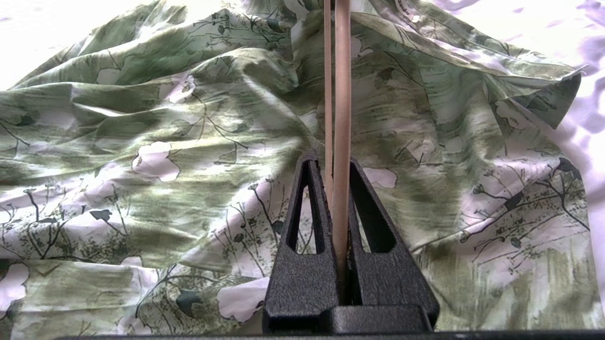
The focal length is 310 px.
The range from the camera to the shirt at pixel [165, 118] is three hundred six millimetres.
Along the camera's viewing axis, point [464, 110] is two hundred eighty-five millimetres out.
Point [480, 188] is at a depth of two hundred fifty-one millimetres.
